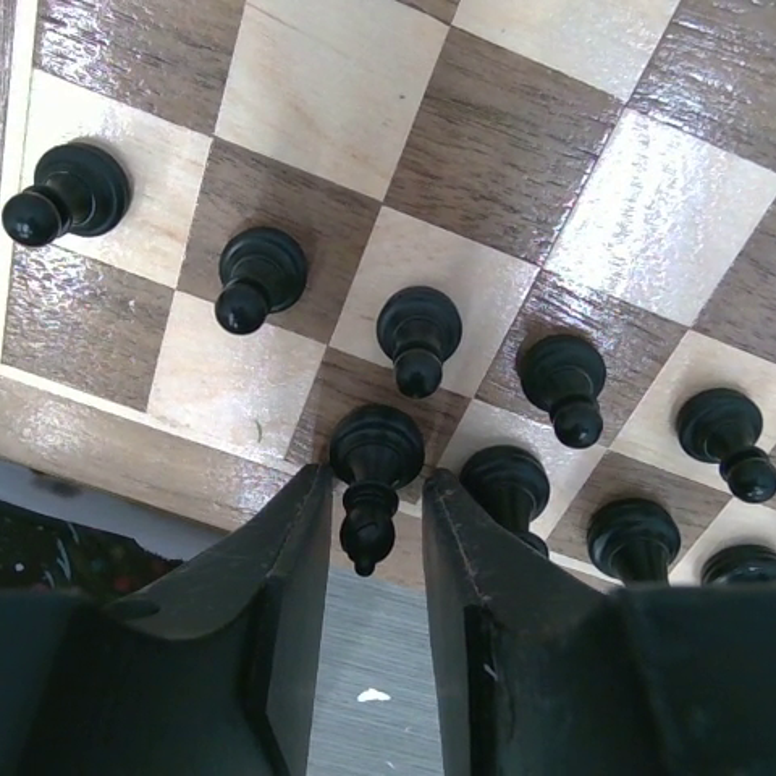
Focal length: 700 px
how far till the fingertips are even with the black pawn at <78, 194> 1.6 centimetres.
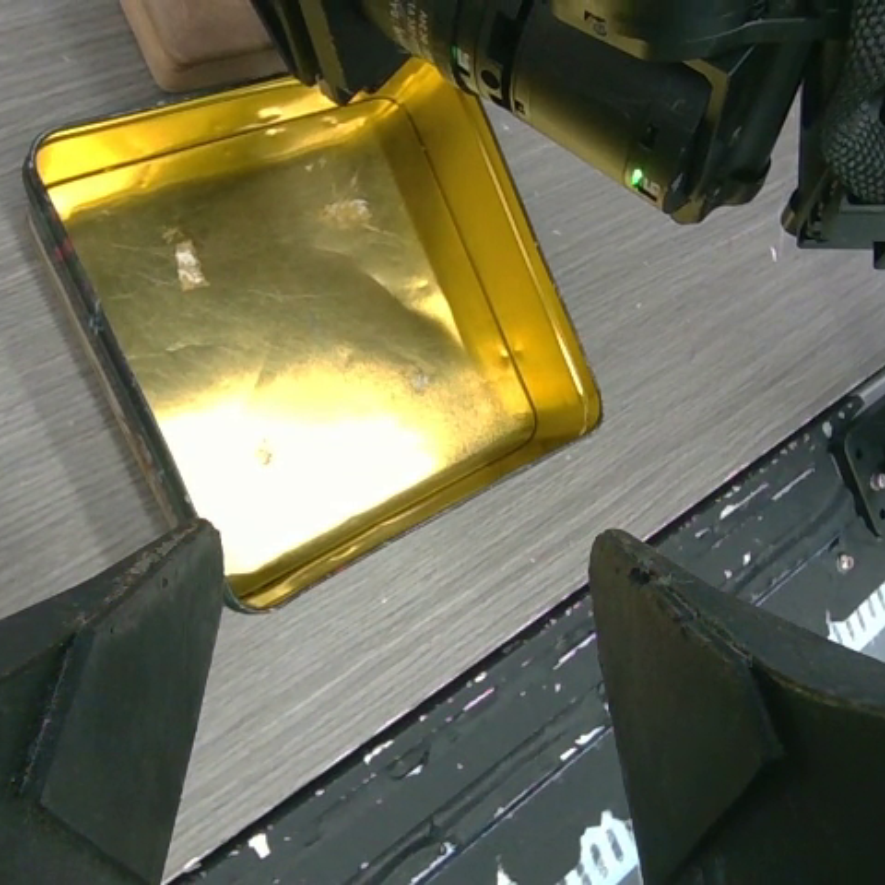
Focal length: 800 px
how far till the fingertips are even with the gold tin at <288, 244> 19.2 centimetres.
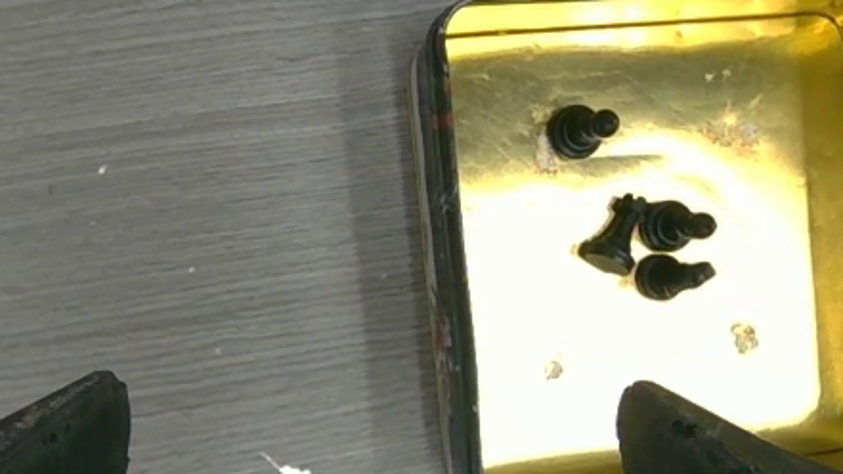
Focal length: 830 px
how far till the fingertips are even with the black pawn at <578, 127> 15.2 centimetres.
